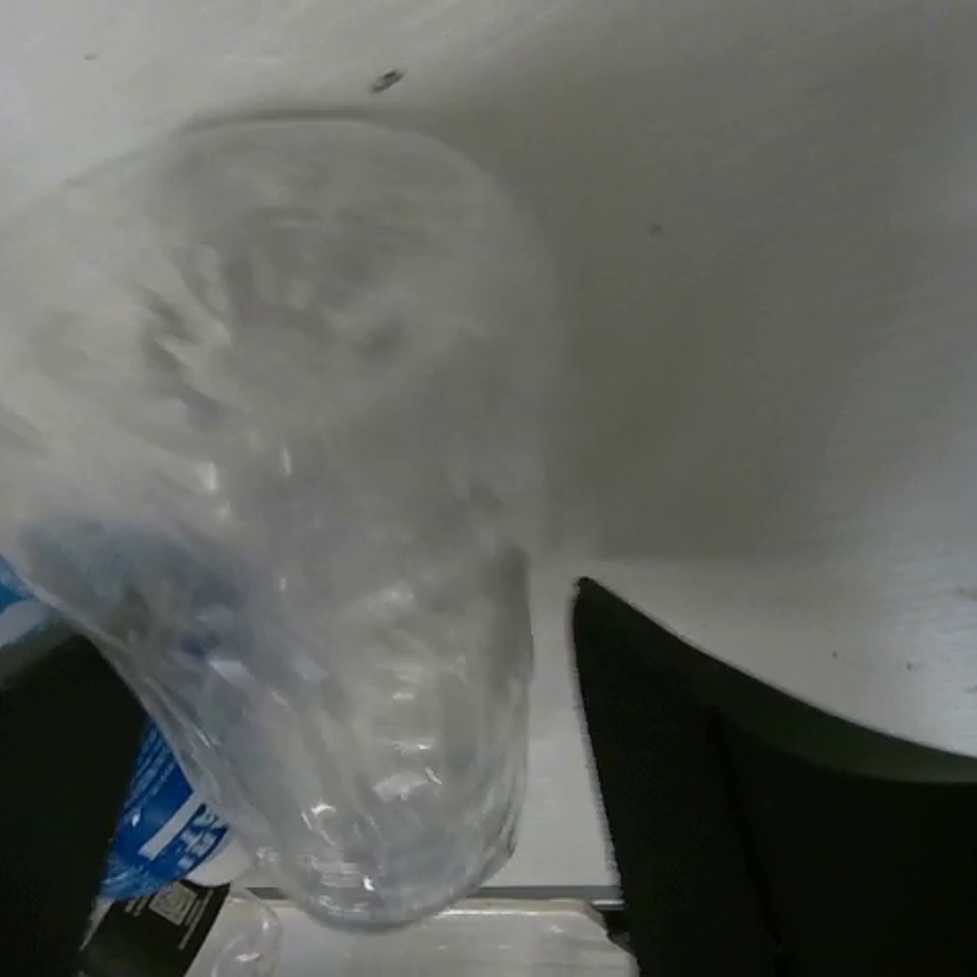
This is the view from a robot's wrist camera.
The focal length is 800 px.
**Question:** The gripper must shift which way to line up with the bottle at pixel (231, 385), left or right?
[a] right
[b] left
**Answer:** [b] left

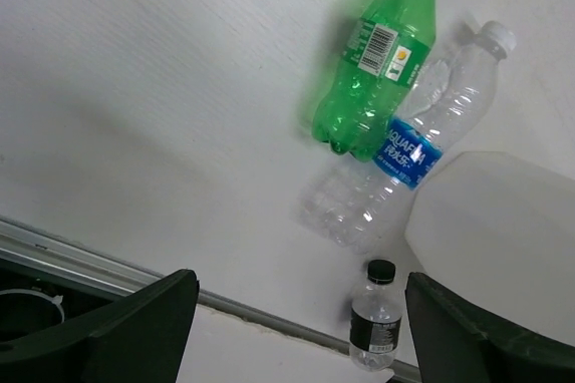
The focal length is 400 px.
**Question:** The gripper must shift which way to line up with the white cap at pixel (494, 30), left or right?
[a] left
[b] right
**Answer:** [b] right

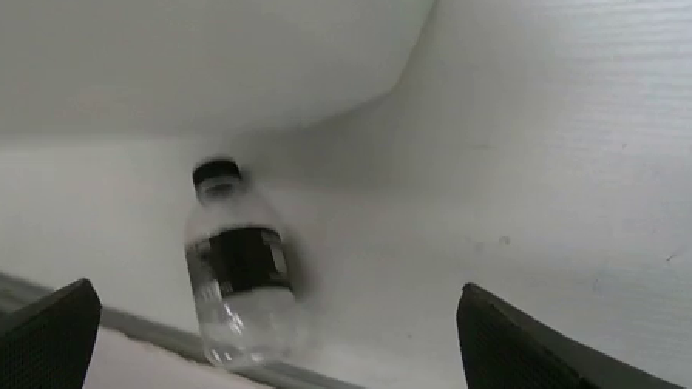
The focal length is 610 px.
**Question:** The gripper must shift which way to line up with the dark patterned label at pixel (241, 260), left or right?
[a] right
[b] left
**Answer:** [b] left

